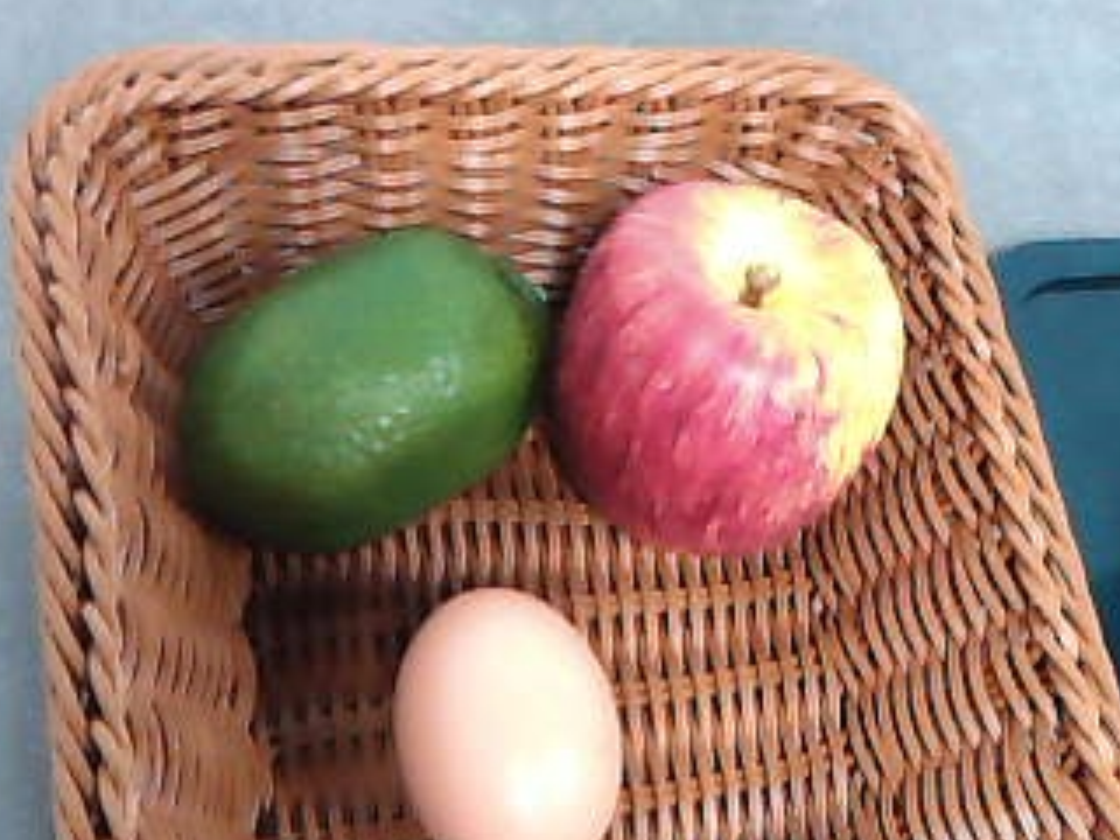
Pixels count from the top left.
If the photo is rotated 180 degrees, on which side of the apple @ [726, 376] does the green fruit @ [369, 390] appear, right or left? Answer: Right.
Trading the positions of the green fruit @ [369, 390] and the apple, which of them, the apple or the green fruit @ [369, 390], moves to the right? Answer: The green fruit.
